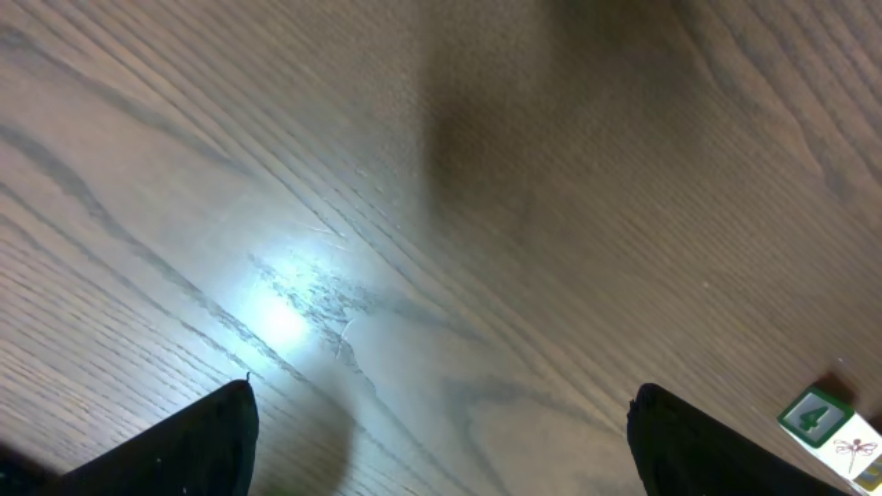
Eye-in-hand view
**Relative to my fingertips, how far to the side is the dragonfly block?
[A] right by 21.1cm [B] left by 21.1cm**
[A]

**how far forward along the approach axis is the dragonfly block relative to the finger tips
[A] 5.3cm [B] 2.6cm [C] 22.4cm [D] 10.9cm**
[D]

